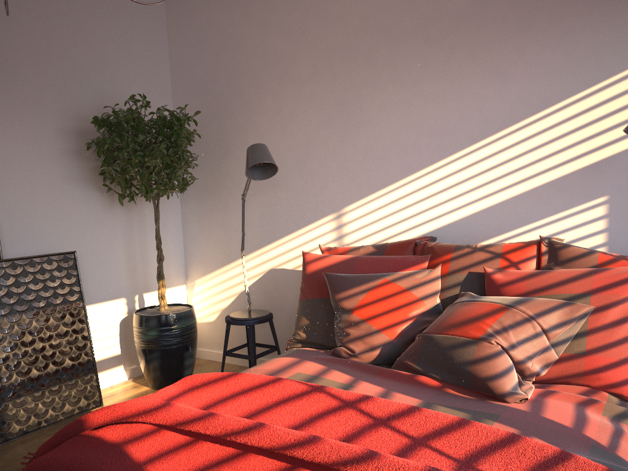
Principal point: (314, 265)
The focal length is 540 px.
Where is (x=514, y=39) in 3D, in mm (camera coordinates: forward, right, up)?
(2867, 1060, 1192)

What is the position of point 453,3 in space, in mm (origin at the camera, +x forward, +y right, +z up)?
(3018, 775, 1453)

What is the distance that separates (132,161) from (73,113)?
2.22ft

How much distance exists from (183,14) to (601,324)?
11.9 ft

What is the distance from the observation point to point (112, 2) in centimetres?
385

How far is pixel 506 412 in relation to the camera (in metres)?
1.86

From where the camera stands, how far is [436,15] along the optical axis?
308cm

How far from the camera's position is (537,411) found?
187 cm

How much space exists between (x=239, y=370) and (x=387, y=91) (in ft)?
7.49

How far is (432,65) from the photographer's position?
123 inches

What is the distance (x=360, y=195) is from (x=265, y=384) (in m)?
1.83

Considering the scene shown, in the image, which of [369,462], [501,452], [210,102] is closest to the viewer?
[369,462]

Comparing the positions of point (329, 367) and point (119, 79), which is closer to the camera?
point (329, 367)

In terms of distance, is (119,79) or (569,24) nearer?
(569,24)

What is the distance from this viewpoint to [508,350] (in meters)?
2.05

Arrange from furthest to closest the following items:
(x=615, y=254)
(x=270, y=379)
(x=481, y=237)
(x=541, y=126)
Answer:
(x=481, y=237) → (x=541, y=126) → (x=615, y=254) → (x=270, y=379)

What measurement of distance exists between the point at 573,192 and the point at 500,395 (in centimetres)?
137

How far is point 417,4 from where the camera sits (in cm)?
313

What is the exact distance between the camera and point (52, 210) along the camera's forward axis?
139 inches

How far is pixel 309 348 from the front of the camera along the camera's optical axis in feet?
9.08

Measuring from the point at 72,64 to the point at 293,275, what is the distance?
2.04 metres

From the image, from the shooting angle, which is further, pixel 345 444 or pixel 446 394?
pixel 446 394

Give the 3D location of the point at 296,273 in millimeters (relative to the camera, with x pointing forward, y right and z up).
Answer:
(3865, -124, -56)
